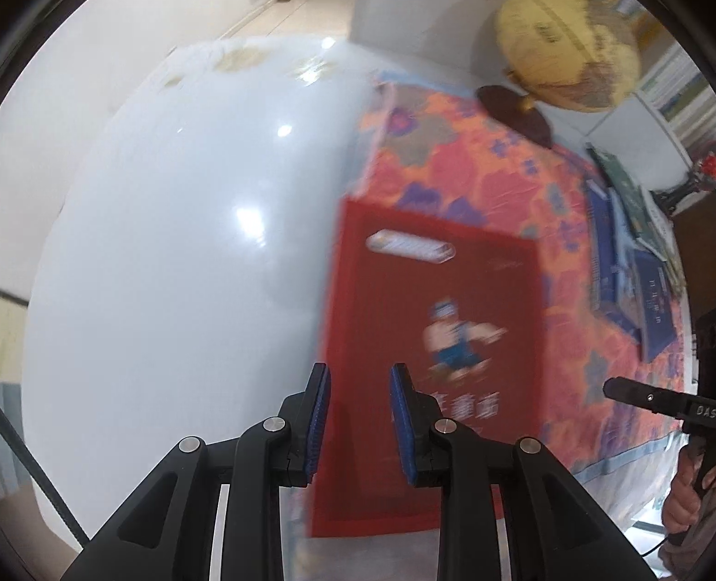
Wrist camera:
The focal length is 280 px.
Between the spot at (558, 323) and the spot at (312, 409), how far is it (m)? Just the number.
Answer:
0.24
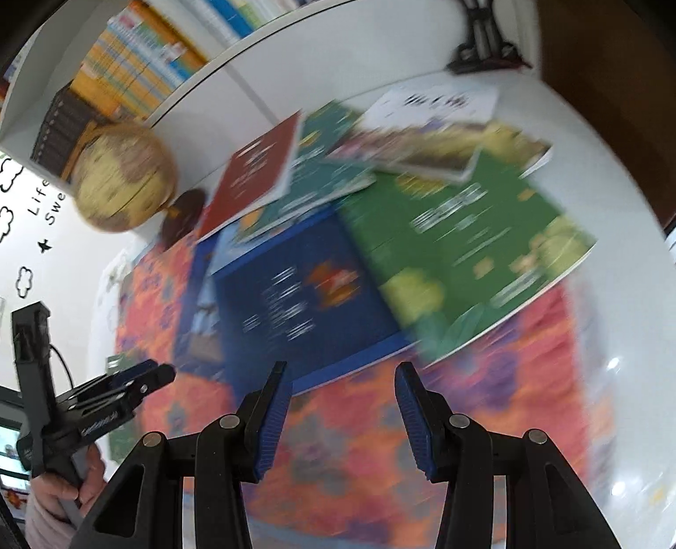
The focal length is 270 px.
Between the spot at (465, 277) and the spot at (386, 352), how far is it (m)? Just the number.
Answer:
0.08
